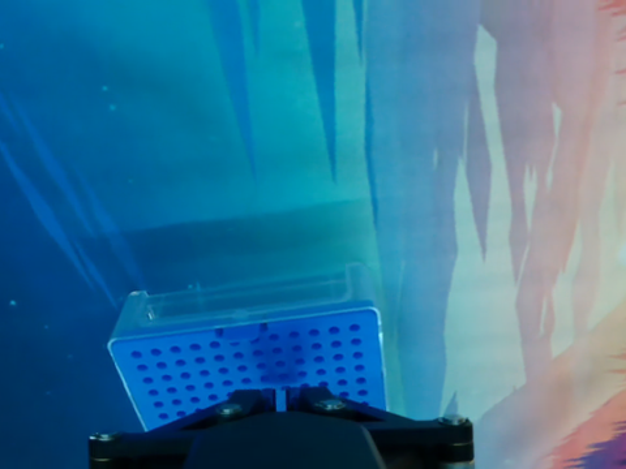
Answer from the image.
Behind the spot at (35, 186), at a greater camera distance, sits the spot at (407, 289), by 1.7 in.
The spot at (249, 325) lies at roughly 10.3 in from the camera.
Along the camera's viewing axis, the spot at (90, 192) is 10.1 in out.
The z-distance from the camera to the spot at (429, 136) is 9.8 in.
Relative to the camera, the spot at (28, 84) sits at a depth of 9.0 in.
The camera is separated from the spot at (12, 369) by 12.4 in.
The direct distance between the spot at (249, 325) and the spot at (35, 186) works out to 4.4 in.
The spot at (28, 84) and the spot at (90, 192) sit about 2.0 in from each other.
